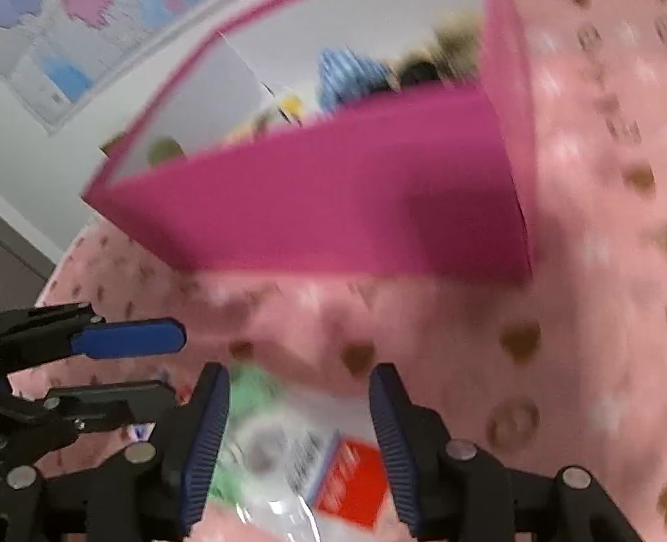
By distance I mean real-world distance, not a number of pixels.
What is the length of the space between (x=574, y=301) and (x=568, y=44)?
0.24m

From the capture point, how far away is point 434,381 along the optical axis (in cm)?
16.8

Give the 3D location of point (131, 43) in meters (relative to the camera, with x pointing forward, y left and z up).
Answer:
(0.439, 0.266, 0.311)

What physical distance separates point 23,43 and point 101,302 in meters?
0.52

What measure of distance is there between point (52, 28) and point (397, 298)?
0.64 metres

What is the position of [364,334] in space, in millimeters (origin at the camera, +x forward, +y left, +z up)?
(202, -16, -32)

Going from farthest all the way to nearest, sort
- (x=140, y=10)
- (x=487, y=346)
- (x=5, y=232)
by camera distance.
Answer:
(x=5, y=232)
(x=140, y=10)
(x=487, y=346)

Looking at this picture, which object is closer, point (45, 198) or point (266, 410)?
point (266, 410)

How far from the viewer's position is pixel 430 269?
19.5 centimetres

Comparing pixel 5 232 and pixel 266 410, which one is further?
pixel 5 232

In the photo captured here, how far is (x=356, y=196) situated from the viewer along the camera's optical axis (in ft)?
0.54

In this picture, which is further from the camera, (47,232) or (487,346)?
(47,232)

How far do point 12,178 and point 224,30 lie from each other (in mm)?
1036

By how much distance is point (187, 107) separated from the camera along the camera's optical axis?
34.4cm

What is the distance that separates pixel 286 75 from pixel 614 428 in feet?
1.38

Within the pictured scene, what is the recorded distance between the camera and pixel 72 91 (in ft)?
1.79

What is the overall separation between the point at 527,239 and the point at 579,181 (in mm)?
68

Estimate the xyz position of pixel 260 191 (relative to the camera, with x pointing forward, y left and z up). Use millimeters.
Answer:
(182, 33, 36)

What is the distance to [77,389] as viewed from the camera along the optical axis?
5.09 inches

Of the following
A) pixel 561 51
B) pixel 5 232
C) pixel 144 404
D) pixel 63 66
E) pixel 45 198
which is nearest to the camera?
pixel 144 404

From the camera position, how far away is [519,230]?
5.83 inches

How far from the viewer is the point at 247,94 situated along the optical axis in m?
0.41

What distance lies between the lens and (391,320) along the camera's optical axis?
0.20 metres
